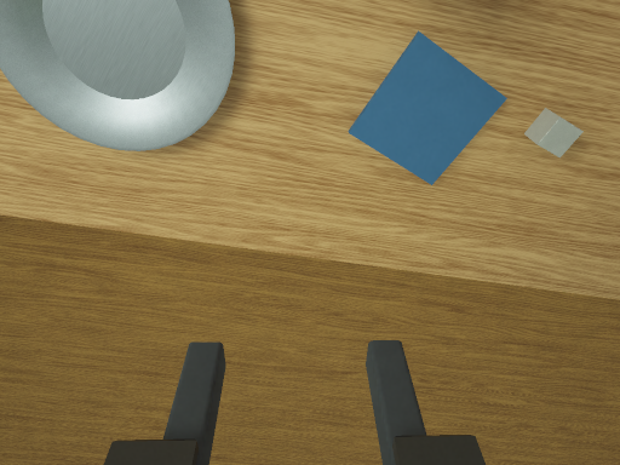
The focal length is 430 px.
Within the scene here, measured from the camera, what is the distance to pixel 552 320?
151.7 centimetres

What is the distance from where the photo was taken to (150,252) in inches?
52.42

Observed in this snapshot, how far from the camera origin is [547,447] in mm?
1952

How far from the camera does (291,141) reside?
0.419m

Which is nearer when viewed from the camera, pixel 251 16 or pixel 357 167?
pixel 251 16

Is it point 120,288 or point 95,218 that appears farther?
point 120,288

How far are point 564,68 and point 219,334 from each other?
136.9 centimetres

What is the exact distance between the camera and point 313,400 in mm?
1740

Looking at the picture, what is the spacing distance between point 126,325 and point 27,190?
3.832ft

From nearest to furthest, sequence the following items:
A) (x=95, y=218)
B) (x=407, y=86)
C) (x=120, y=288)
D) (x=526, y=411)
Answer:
(x=407, y=86), (x=95, y=218), (x=120, y=288), (x=526, y=411)

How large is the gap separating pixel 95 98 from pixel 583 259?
1.803 feet

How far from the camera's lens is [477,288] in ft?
4.701

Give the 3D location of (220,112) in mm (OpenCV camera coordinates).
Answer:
(-84, -113, 403)

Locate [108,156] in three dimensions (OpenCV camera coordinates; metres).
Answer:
(-0.200, -0.075, 0.425)

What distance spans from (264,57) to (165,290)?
1.176 metres

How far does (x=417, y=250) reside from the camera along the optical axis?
0.493m

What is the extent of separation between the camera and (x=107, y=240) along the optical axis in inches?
51.36
